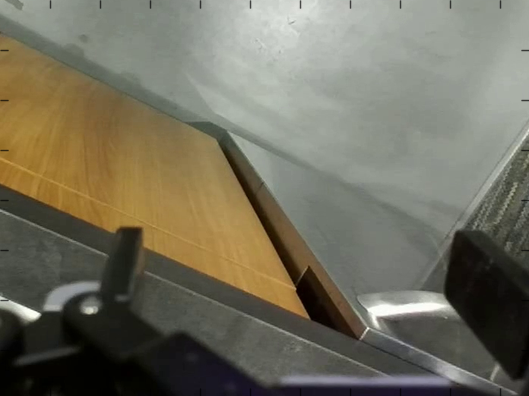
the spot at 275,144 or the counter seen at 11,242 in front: counter seen at 11,242
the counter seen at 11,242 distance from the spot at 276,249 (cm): 36.2
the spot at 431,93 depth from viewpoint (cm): 127.5
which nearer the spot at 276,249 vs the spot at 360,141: spot at 276,249
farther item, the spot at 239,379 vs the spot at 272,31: spot at 272,31
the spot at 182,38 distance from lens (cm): 109.4
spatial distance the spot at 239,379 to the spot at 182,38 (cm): 107.6
